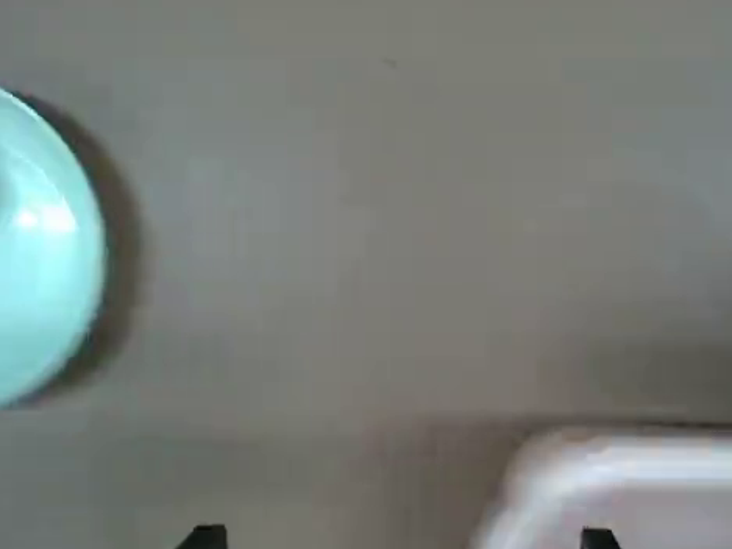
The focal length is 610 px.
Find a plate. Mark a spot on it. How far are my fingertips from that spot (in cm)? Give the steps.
Where the fingertips would meet: at (407, 537), depth: about 15.6 cm
Plate: at (19, 226), depth: about 36.6 cm
Forward = object depth - fingertip depth = 36.6 - 15.6 = 21.0 cm
Right of the fingertips: about -24.8 cm
Down from the fingertips: about -12.0 cm
Total distance = sqrt(forward^2 + right^2 + down^2) = sqrt(21.0^2 + (-24.8)^2 + (-12.0)^2) = 34.6 cm
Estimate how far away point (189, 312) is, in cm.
37.8
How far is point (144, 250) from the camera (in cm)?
37.5
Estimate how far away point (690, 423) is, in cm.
37.5
